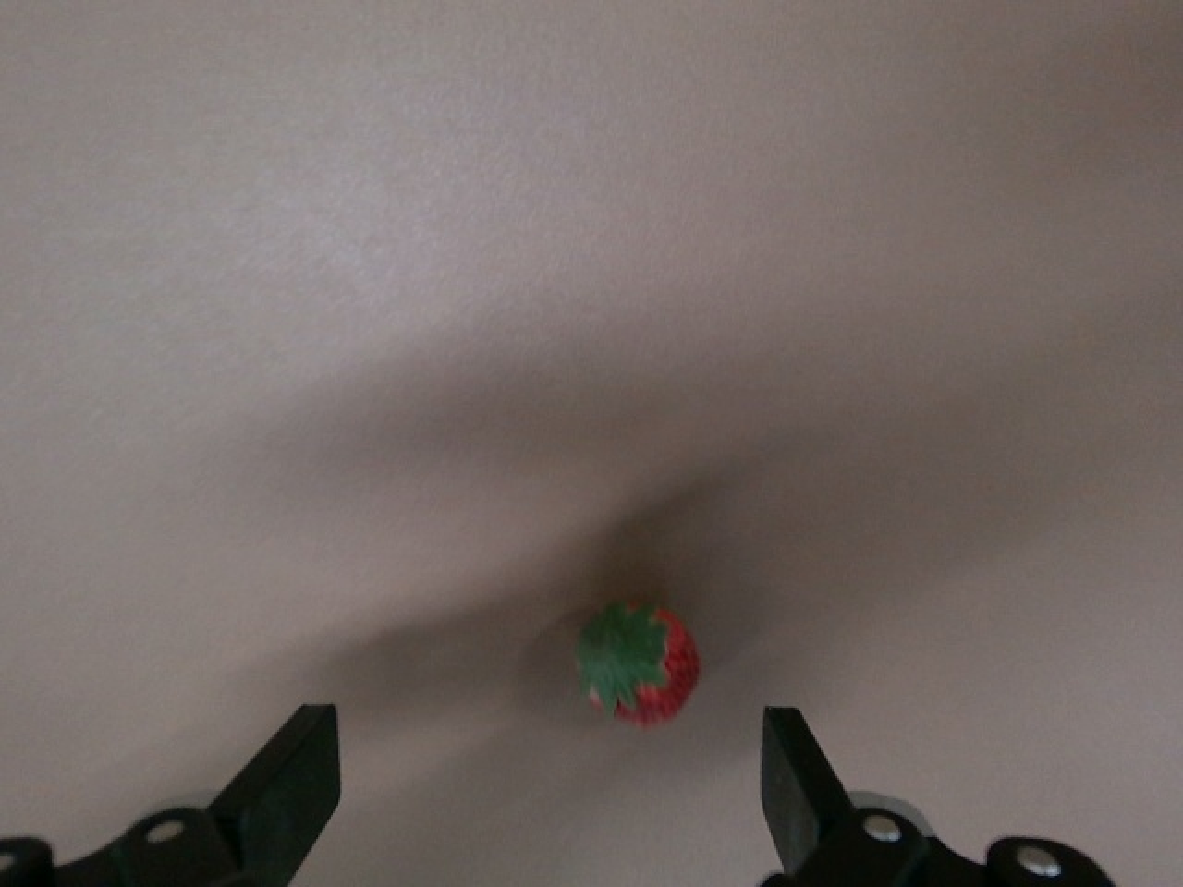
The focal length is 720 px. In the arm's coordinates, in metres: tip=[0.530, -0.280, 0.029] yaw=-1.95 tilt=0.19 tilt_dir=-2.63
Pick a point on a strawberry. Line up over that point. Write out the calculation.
Strawberry: at (638, 656)
Spot straight below the gripper: (541, 654)
Gap right in the image ~ 0.024 m
Gap up in the image ~ 0.007 m
Image right, in the arm's axes = (cos(yaw), sin(yaw)) = (cos(-1.95), sin(-1.95)) = (-0.370, -0.929)
Image up, in the arm's axes = (-sin(yaw), cos(yaw)) = (0.929, -0.370)
Move = gap right * image right + gap up * image up = 0.024 * (-0.370, -0.929) + 0.007 * (0.929, -0.370) = (-0.002, -0.025) m
Target = tip + move = (0.530, -0.280) + (-0.002, -0.025) = (0.528, -0.305) m
Length of the move = sqrt((-0.002)**2 + (-0.025)**2) = 0.025 m
Lined up before the move (within 0.02 m)? 0.025 >= 0.02, so no
